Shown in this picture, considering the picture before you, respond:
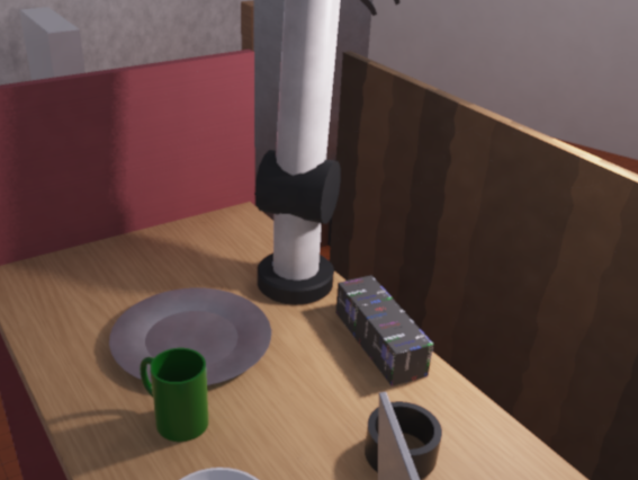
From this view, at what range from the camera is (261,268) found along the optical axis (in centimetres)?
123.4

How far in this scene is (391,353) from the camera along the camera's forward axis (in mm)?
1021

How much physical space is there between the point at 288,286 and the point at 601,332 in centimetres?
50.4

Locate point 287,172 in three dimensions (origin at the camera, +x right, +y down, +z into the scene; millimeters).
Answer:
(-50, -105, 1118)

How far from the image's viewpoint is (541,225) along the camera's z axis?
1.18m

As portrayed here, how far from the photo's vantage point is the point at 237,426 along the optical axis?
95.3cm

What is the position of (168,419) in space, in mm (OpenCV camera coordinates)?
(-196, 232, 905)

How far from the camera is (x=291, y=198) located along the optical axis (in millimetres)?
1118

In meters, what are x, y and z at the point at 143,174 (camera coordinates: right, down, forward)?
(-0.335, -0.125, 1.351)

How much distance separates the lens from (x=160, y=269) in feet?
4.20

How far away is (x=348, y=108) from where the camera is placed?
61.04 inches

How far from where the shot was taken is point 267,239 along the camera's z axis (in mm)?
1392

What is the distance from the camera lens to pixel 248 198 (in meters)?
1.52
